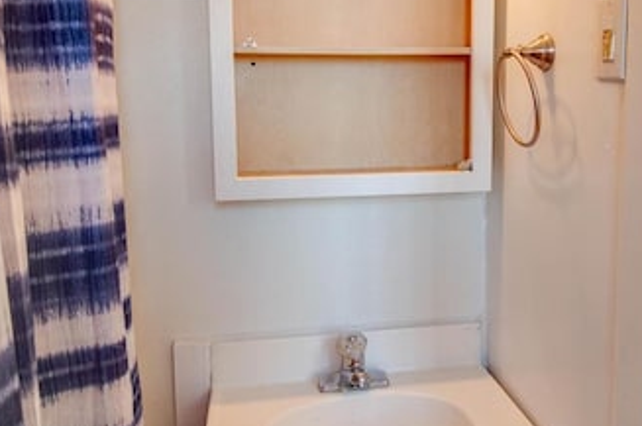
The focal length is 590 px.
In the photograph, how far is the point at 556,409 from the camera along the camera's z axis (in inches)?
43.3

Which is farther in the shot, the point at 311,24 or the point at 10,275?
the point at 311,24

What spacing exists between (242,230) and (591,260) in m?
0.75

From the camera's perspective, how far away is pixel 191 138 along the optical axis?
1317mm

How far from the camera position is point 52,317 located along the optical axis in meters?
0.83

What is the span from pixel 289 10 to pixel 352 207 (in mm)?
480

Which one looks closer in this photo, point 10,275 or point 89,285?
point 10,275

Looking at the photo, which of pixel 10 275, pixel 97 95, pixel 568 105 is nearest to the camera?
pixel 10 275

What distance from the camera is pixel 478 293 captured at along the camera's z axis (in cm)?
146

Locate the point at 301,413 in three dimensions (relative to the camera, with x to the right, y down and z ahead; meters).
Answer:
(-0.04, 0.43, 1.31)

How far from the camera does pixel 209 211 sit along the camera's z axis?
1353 millimetres

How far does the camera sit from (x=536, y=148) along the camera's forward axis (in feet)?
3.72

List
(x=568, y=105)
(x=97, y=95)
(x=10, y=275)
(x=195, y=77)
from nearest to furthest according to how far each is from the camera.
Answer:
1. (x=10, y=275)
2. (x=97, y=95)
3. (x=568, y=105)
4. (x=195, y=77)

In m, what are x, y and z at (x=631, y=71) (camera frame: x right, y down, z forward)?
(0.43, -0.20, 0.78)

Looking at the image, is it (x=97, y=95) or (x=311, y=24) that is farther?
(x=311, y=24)

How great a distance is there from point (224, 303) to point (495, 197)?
26.7 inches

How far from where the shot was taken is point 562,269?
104 cm

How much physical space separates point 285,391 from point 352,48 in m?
0.79

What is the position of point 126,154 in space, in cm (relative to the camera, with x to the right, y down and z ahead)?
(-42, -13, 131)

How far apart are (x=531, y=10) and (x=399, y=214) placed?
0.55m

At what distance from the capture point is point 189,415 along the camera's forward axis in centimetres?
140

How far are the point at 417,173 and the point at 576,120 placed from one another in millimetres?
426

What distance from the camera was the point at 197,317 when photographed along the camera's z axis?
139cm
